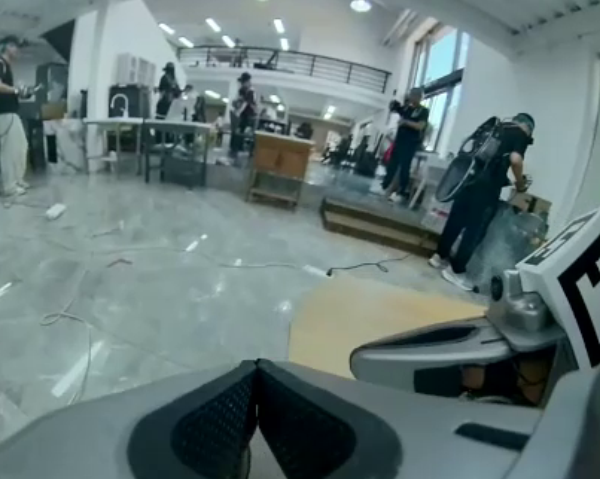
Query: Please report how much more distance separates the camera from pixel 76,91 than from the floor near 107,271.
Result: 124cm.
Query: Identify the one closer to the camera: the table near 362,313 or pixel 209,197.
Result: The table near 362,313.
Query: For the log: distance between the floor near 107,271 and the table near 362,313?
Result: 114cm.
